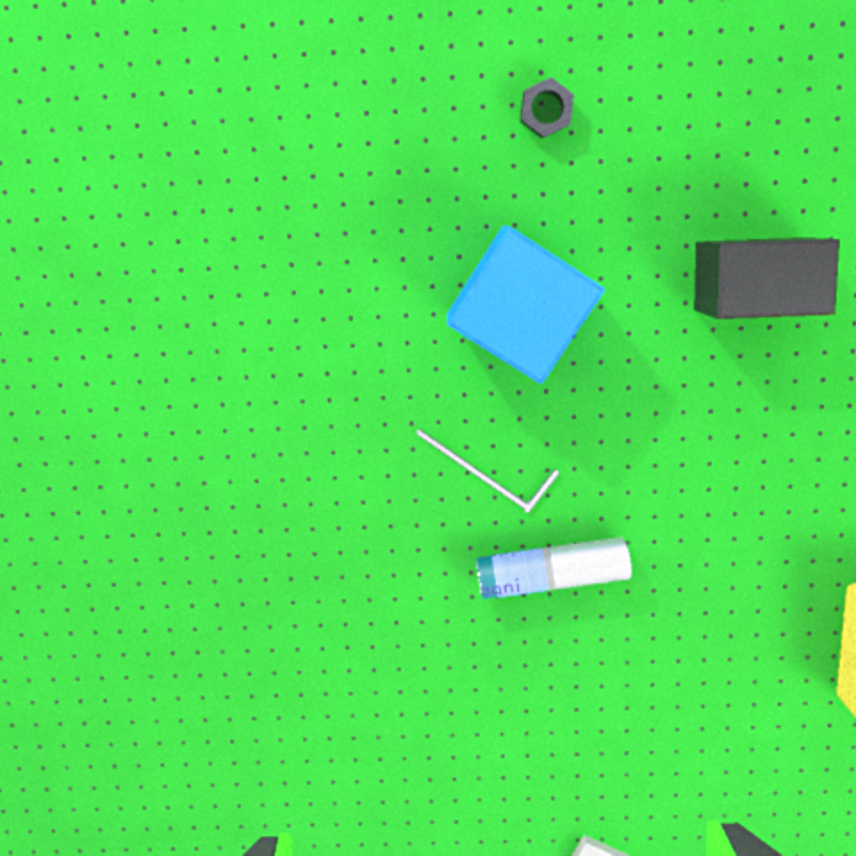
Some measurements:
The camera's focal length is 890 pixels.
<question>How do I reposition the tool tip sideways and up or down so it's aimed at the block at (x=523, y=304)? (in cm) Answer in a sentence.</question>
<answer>Along its own axes, the gripper should go toward the block at (x=523, y=304) by 2.7 cm right and 6.4 cm up.</answer>
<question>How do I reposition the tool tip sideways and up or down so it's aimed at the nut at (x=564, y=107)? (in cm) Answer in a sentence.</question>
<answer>Along its own axes, the gripper should go toward the nut at (x=564, y=107) by 4.5 cm right and 13.7 cm up.</answer>
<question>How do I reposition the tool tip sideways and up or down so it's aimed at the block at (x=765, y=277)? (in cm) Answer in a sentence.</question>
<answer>Along its own axes, the gripper should go toward the block at (x=765, y=277) by 11.8 cm right and 7.3 cm up.</answer>
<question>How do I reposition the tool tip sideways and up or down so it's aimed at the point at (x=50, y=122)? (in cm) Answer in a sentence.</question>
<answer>Along its own axes, the gripper should go toward the point at (x=50, y=122) by 16.2 cm left and 13.3 cm up.</answer>
